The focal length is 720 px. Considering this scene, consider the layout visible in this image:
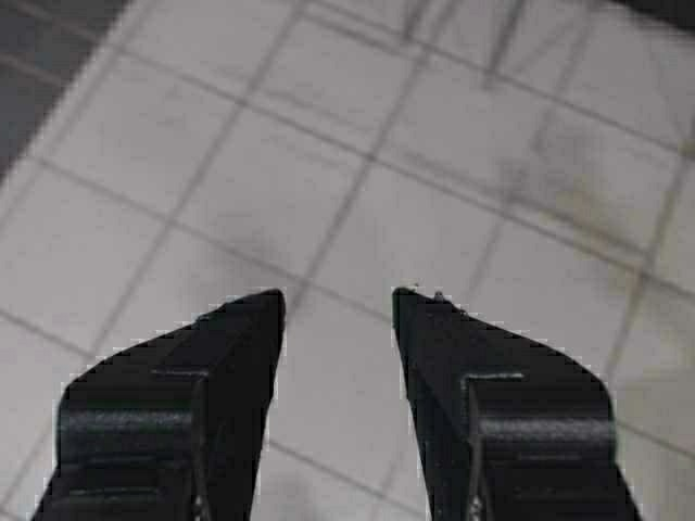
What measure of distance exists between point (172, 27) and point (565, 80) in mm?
805

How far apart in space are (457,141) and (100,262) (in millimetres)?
718

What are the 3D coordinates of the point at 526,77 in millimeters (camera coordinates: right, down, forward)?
(352, -411, 1443)

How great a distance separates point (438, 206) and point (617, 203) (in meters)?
0.34

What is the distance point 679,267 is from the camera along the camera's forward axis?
1.34 meters

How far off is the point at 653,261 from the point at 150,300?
3.072 feet

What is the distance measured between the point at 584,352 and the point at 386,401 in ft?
1.22

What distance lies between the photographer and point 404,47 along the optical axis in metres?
1.46

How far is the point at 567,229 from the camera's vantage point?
135.7 cm

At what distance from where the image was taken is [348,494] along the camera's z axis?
1218 millimetres

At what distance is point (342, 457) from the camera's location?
1235 mm

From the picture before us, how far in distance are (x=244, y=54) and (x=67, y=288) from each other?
578mm

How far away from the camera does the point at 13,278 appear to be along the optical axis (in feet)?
4.32

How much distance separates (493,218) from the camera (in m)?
1.36

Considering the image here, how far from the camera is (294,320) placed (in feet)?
4.28

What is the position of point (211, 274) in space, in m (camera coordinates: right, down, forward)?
(-0.258, -0.013, 1.323)

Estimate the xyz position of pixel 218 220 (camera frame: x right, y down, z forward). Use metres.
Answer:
(-0.250, -0.114, 1.351)

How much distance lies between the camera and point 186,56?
4.738 feet
